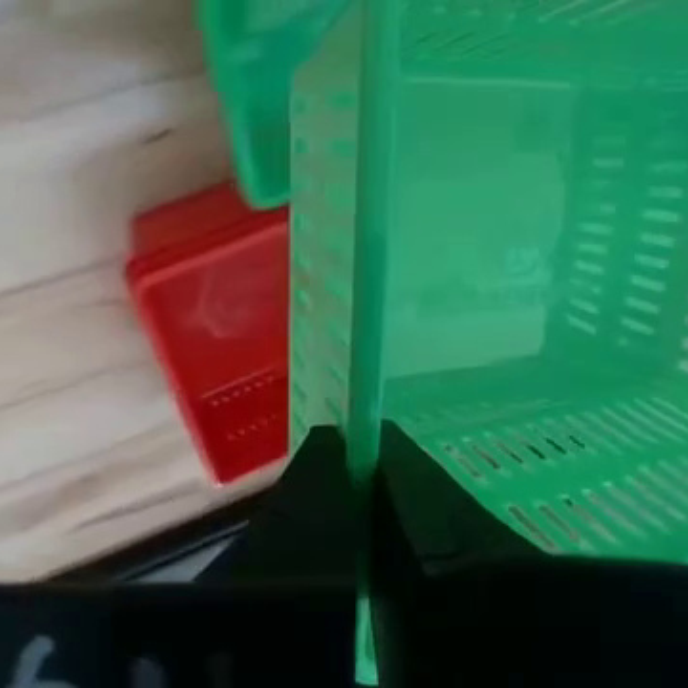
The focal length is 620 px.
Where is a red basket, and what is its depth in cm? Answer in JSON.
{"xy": [211, 247], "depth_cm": 26.2}
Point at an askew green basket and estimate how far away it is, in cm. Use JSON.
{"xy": [583, 230], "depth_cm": 24.0}
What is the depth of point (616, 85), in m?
0.22
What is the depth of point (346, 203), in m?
0.09
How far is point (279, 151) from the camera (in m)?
0.25
